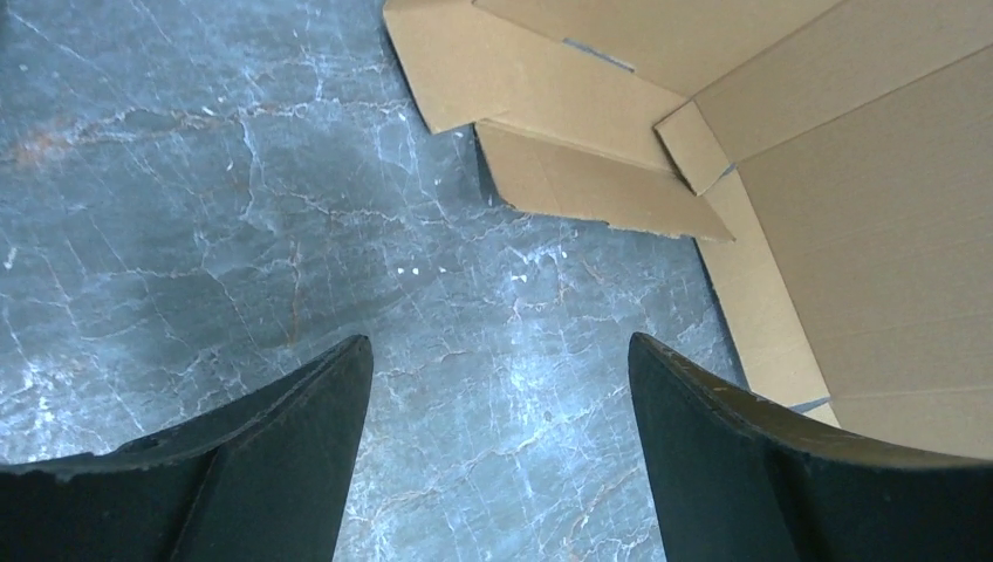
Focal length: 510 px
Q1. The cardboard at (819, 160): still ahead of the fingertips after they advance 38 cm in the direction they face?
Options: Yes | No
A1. No

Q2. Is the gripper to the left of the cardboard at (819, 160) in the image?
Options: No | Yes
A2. Yes

